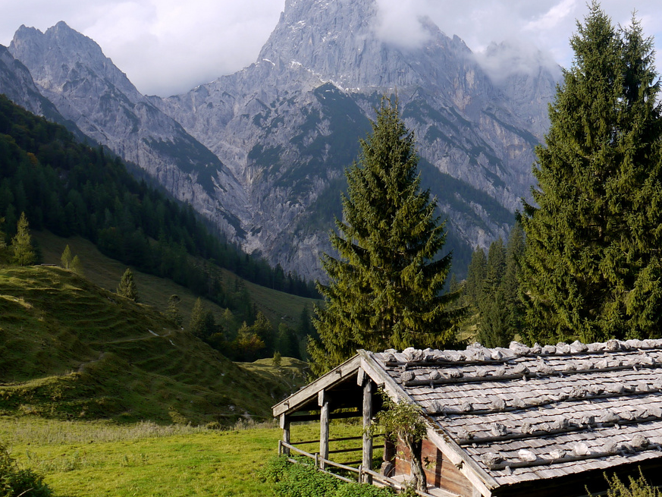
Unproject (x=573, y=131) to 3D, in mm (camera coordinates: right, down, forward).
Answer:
(12295, -5902, 27119)

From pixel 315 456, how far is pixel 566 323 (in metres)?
14.1

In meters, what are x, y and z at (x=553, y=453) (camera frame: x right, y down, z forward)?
(4.88, 4.43, 12.42)

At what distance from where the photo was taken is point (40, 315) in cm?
5270

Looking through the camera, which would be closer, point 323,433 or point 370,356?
point 370,356

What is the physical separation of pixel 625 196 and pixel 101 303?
5474cm

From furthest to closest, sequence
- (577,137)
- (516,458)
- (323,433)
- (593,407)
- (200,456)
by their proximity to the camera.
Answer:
(577,137)
(200,456)
(323,433)
(593,407)
(516,458)

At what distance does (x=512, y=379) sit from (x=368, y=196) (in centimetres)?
1494

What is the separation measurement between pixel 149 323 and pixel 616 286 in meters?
54.0

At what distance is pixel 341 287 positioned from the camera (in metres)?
28.9

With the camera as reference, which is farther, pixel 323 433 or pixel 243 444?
pixel 243 444

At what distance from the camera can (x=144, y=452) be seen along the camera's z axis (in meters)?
24.2

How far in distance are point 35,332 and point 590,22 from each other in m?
46.5

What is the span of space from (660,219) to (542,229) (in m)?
5.29

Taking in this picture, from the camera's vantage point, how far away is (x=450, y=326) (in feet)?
90.5

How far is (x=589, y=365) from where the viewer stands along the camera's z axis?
16544mm

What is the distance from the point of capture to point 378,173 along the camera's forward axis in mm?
28597

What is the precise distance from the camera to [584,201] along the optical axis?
2607cm

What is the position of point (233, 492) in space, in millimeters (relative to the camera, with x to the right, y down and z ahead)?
(-2716, 6983, 17446)

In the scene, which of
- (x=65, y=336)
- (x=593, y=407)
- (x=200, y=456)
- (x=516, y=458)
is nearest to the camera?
(x=516, y=458)

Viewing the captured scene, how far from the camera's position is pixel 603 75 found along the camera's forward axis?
27.0 metres

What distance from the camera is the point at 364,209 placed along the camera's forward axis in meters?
28.4

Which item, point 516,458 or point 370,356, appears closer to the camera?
point 516,458
